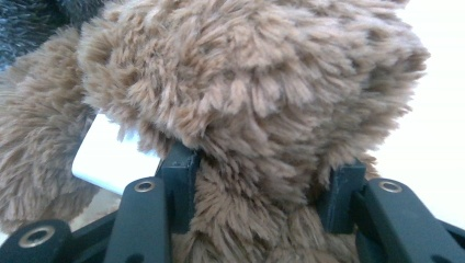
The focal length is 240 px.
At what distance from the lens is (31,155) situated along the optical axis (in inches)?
4.33

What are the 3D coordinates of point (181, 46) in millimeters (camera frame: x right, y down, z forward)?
(-16, -27, 76)

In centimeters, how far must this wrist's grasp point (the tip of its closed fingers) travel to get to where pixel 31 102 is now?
11.1

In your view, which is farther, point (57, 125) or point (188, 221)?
point (57, 125)

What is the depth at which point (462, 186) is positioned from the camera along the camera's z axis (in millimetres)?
123

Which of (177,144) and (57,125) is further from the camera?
(57,125)

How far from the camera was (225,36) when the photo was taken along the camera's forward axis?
2.86 inches

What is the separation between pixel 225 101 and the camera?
72 millimetres

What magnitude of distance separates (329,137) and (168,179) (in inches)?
2.06

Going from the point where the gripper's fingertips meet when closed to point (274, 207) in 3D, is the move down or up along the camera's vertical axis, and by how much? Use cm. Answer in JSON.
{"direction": "down", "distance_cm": 2.0}

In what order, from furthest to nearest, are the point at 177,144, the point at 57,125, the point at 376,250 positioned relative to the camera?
the point at 57,125, the point at 177,144, the point at 376,250

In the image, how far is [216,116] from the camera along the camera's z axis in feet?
0.241

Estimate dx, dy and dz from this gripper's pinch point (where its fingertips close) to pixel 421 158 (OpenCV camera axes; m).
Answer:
(0.103, 0.009, 0.027)

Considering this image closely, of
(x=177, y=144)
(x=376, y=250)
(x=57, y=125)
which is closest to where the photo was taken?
(x=376, y=250)

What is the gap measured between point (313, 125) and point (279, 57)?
0.90 inches

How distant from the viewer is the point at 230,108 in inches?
2.82

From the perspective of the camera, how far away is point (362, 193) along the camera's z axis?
72 millimetres

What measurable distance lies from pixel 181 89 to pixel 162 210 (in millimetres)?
37

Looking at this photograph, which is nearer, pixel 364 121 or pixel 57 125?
pixel 364 121

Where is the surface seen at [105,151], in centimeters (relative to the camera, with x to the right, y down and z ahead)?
(-5.8, 0.9, 10.9)

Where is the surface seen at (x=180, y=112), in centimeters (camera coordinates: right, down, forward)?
(-1.6, -0.6, 7.6)

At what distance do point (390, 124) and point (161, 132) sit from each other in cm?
7.7

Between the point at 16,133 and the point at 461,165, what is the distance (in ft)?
0.743

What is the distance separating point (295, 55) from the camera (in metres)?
0.068

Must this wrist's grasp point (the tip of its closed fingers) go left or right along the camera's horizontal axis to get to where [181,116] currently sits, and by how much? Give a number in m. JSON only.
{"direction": "left", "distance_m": 0.025}

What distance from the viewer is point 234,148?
75mm
